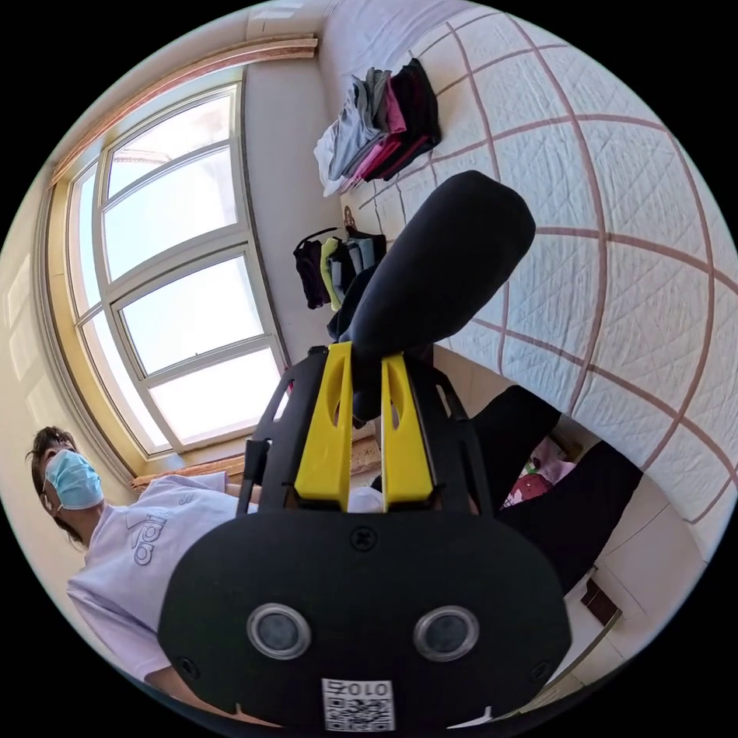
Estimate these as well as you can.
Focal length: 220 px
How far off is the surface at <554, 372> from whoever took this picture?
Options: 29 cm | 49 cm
29 cm
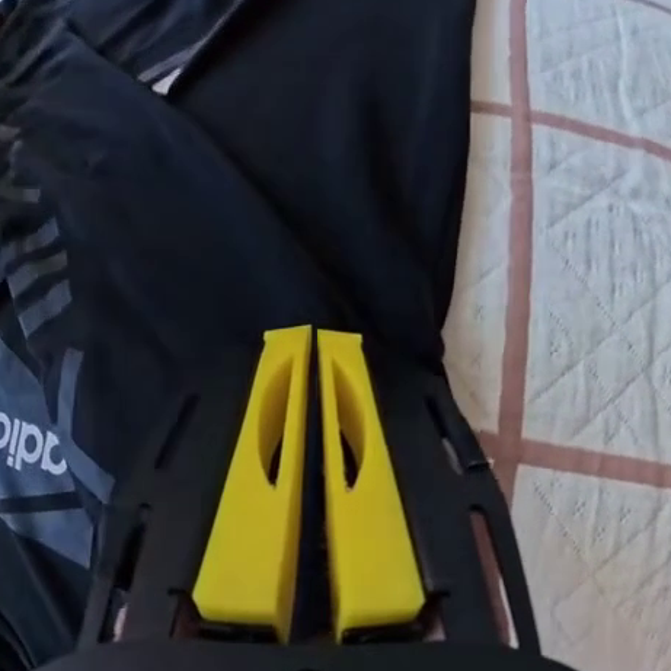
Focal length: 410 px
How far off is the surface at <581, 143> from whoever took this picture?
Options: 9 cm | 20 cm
20 cm
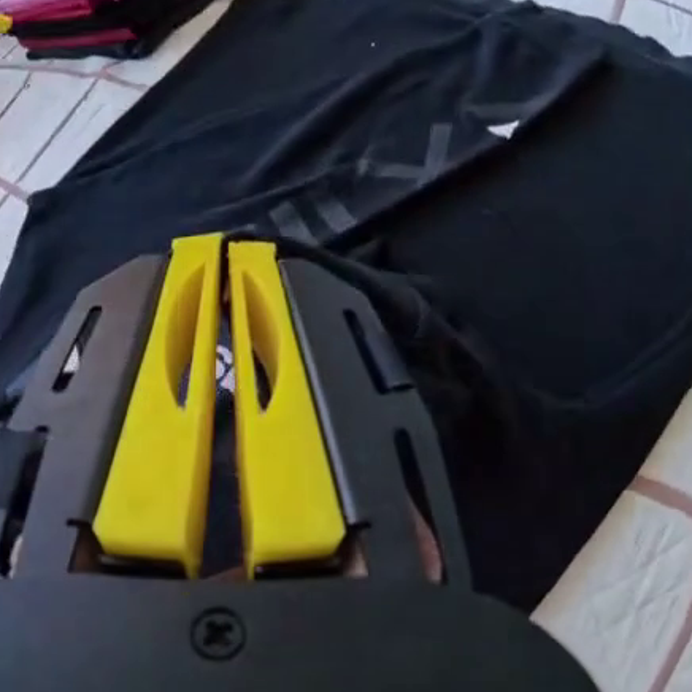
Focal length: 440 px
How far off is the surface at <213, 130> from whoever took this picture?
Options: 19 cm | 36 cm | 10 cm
36 cm
